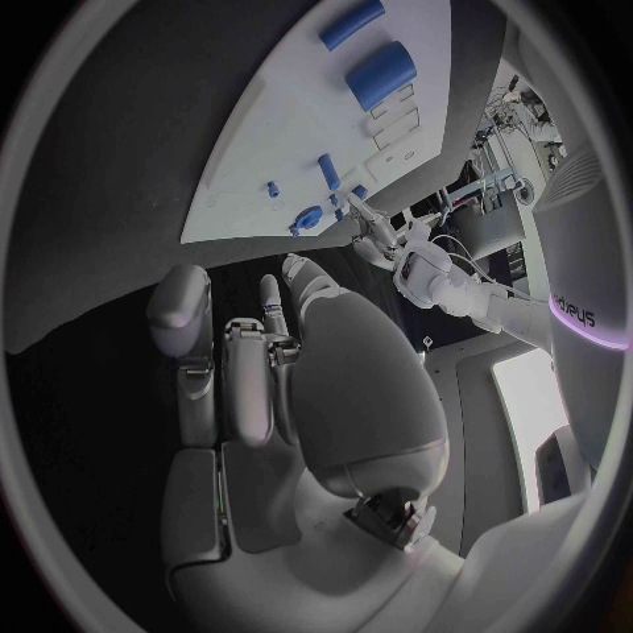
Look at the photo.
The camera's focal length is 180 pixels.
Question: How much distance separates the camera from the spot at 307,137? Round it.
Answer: 15 cm

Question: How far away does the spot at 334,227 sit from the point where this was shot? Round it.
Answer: 54 cm

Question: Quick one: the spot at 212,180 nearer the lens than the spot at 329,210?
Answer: yes

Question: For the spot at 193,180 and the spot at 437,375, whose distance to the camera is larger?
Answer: the spot at 437,375

